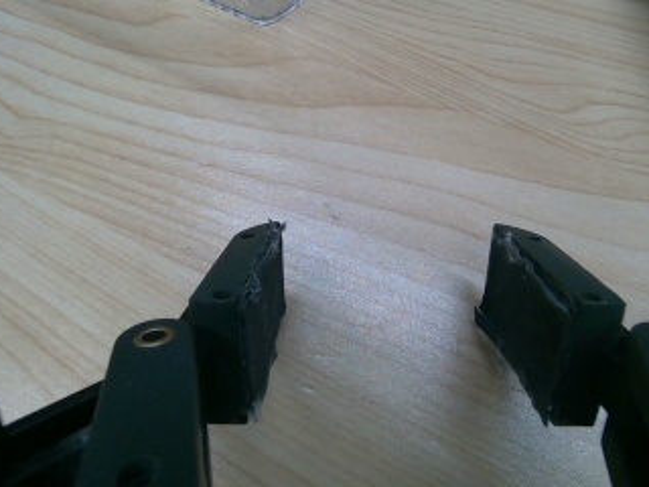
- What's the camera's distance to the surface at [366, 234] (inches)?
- 4.7 in from the camera.
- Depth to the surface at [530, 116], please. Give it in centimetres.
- Its depth is about 13.8 cm.
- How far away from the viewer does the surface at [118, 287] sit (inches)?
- The surface at [118, 287] sits about 4.5 in away.
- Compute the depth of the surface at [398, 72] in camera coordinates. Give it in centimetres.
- 15.0 cm.
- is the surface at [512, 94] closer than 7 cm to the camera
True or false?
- false
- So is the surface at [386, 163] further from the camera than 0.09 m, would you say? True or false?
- true
